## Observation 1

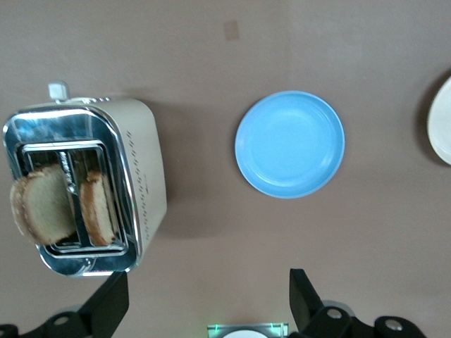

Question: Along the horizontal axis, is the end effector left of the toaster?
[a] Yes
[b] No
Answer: b

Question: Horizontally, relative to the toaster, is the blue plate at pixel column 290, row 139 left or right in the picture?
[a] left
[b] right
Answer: b

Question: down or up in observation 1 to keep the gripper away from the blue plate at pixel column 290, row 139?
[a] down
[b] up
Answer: a

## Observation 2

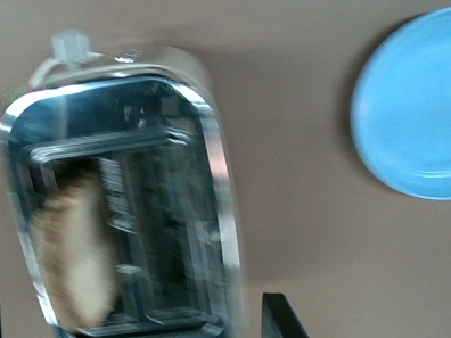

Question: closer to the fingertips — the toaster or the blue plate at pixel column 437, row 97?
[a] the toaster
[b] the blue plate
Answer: a

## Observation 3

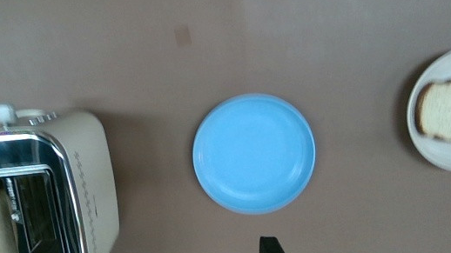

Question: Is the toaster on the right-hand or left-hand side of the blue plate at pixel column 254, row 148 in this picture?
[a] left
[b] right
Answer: a

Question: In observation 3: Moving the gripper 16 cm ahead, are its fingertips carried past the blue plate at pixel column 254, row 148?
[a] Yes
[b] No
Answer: b

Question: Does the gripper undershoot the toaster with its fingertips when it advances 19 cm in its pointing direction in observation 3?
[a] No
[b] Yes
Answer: b

